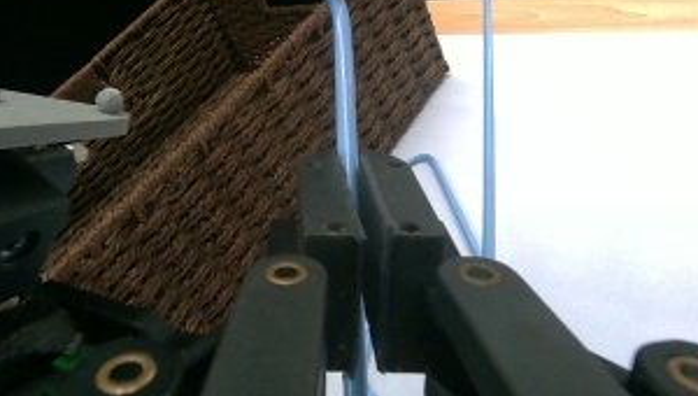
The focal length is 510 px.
<question>what is distance of the spot at <210, 310> to the camera
I need it in cm. No need to be exact. Format: JSON</question>
<answer>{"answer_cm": 28}</answer>
<question>what is distance of the spot at <668, 252> to the camera
I need it in cm. No need to be exact. Format: JSON</question>
<answer>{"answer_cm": 25}</answer>
<question>what is distance of the spot at <52, 306> to the camera
I need it in cm. No need to be exact. Format: JSON</question>
<answer>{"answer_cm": 12}</answer>
<question>what is distance of the spot at <91, 143> to the camera
I need it in cm. No need to be exact. Format: JSON</question>
<answer>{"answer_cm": 45}</answer>
<question>what is distance of the spot at <436, 17> to the camera
I need it in cm. No need to be exact. Format: JSON</question>
<answer>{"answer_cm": 52}</answer>
<question>what is distance of the spot at <575, 324> to the camera
I need it in cm. No need to be exact. Format: JSON</question>
<answer>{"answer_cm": 25}</answer>
